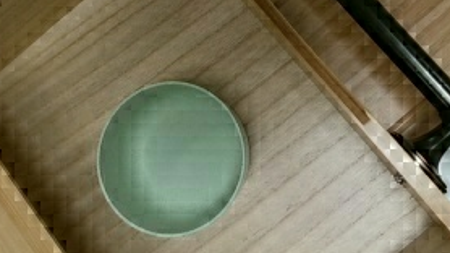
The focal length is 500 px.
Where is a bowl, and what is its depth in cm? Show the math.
Position in the image: (172, 158)
Endpoints: (111, 203), (233, 112)
Apparent size = √((233 - 111)² + (203 - 112)²) = 152 px
Real size ≈ 11.7 cm
Distance from the camera = focal length · real size / apparent size = 500 · 11.7 / 152 = 38.5 cm
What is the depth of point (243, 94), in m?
0.429
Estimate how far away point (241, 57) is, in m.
0.433
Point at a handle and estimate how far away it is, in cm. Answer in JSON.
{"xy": [377, 26], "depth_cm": 36.1}
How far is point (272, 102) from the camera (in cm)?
42.9
